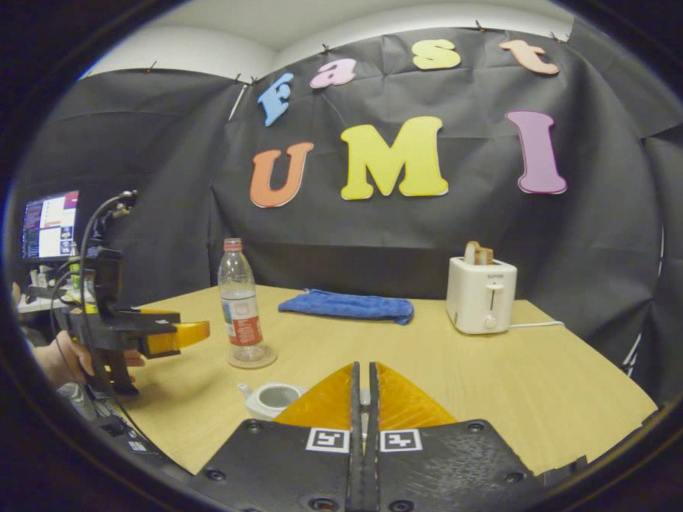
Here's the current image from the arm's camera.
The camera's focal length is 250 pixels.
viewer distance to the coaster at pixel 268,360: 37.9 cm
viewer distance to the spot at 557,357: 28.8 cm
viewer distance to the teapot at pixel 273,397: 21.0 cm
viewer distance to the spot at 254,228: 110.8 cm
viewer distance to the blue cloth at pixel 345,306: 64.2 cm
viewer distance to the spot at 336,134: 90.3 cm
